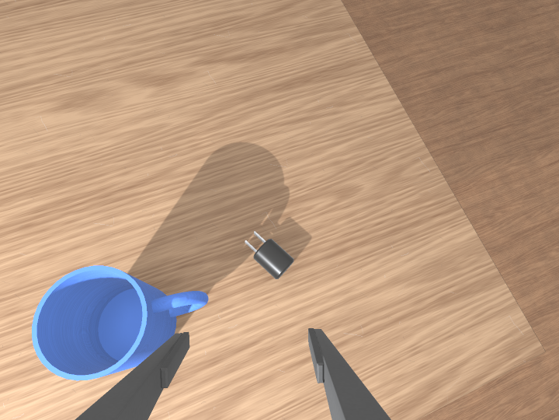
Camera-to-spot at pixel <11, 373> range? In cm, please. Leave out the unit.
31.2
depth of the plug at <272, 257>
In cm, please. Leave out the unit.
33.9
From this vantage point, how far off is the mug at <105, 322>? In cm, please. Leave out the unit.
32.8
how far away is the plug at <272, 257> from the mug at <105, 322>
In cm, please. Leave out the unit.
16.3
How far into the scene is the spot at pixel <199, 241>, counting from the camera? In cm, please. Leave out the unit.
36.4
